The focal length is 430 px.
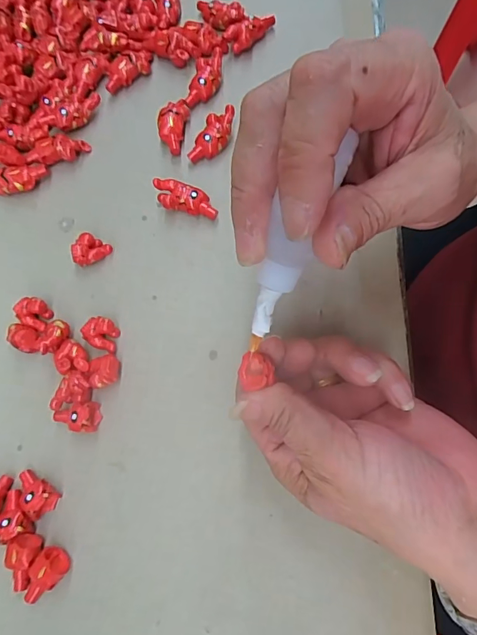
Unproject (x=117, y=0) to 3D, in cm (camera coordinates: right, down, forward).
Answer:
(-8.9, -23.5, 32.3)

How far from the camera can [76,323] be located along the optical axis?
0.270m

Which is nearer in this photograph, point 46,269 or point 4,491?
point 4,491

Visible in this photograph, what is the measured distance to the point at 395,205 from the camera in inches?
5.85

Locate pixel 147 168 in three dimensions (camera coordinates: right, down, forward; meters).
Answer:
(-0.061, -0.101, 0.293)

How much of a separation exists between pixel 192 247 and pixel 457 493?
0.199 meters

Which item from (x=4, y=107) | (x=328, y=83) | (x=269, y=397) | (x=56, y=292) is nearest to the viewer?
(x=328, y=83)

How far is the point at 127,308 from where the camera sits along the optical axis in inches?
10.66

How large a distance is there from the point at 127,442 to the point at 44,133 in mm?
213

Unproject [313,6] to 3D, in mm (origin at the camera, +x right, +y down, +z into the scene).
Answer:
(57, -236, 323)

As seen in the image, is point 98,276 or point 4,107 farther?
point 4,107

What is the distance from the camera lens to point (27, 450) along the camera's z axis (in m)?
0.252

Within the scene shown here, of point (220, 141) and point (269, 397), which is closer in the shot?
point (269, 397)

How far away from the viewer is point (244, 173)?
0.143m

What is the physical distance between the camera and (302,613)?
21.5cm

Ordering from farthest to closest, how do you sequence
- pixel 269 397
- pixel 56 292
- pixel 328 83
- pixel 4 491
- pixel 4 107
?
pixel 4 107
pixel 56 292
pixel 4 491
pixel 269 397
pixel 328 83

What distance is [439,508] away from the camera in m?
0.162

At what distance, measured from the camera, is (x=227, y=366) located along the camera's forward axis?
253mm

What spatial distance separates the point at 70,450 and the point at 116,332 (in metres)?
0.073

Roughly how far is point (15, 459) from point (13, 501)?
0.078 ft

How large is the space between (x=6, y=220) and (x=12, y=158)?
0.041 metres

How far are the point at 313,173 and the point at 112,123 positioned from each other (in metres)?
0.232

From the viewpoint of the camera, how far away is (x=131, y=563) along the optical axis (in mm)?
231
